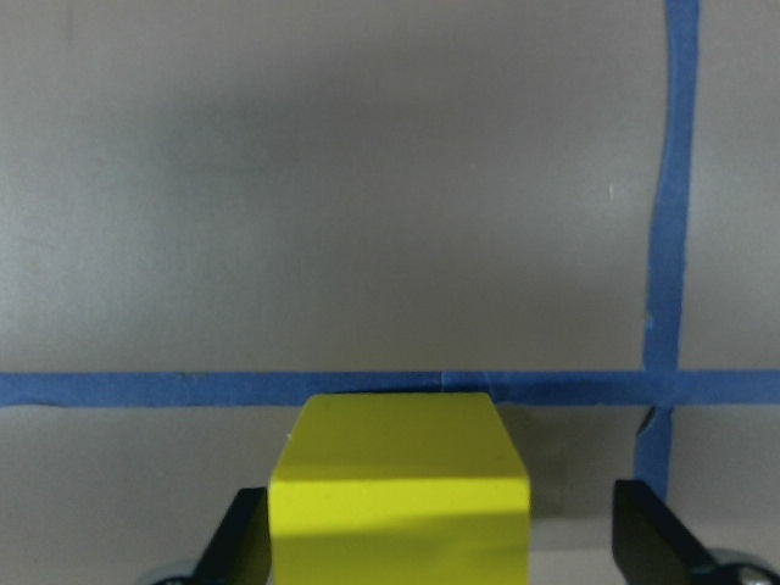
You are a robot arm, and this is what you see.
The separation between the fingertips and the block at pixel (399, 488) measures 5.7 centimeters.
